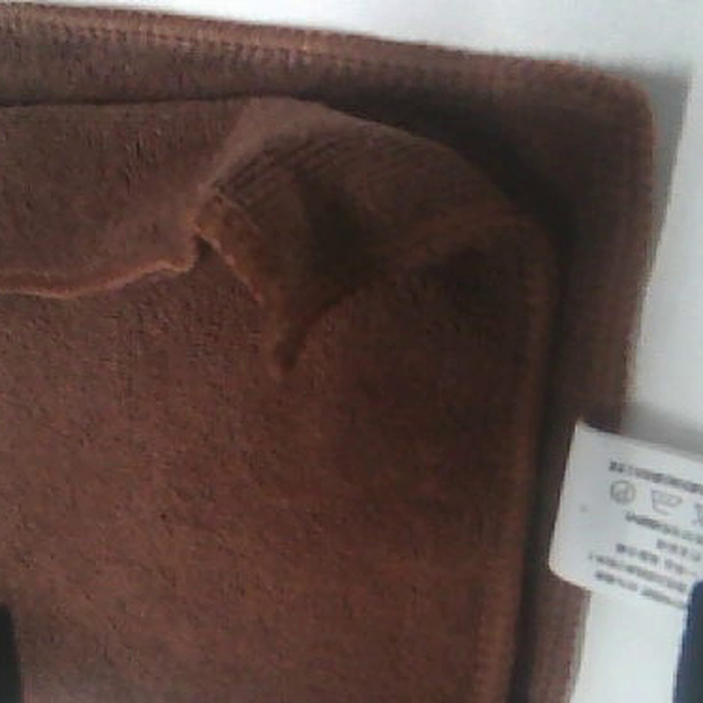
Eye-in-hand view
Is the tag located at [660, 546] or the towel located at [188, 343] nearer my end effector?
tag
